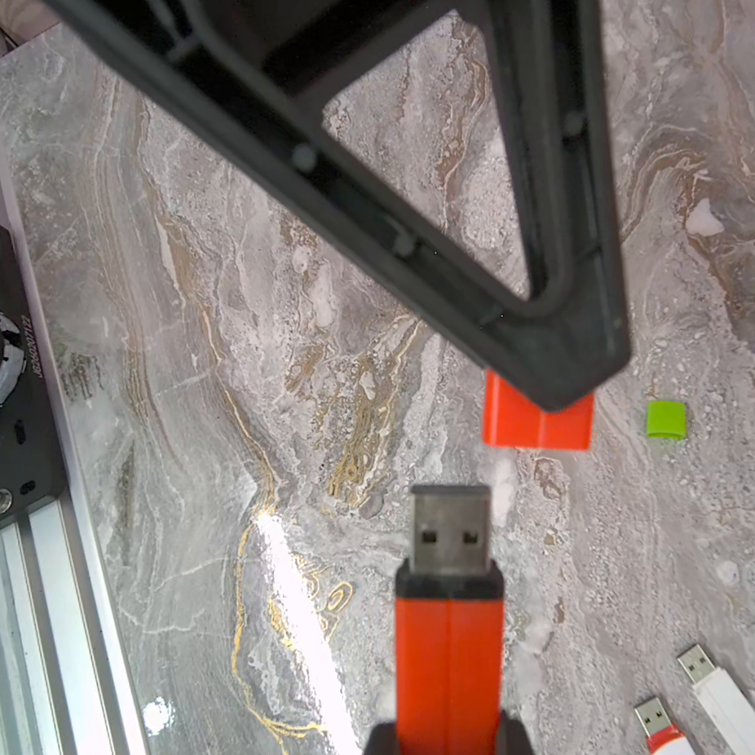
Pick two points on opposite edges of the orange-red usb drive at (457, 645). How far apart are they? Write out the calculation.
Actual span: about 1.5 cm
Opposite edges: (396, 645), (501, 645)
Apparent span = 501 - 396 = 105 px
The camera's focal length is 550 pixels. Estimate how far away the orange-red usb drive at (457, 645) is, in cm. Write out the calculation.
Depth = focal length * actual span / apparent span = 550 * 1.5 / 105 = 7.9 cm
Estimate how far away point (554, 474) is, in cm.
28.8
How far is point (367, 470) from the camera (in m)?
0.306
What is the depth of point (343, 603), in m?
0.292
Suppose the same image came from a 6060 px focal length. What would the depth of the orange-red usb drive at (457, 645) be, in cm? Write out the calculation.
Depth = focal length * actual span / apparent span = 6060 * 1.5 / 105 = 86.6 cm
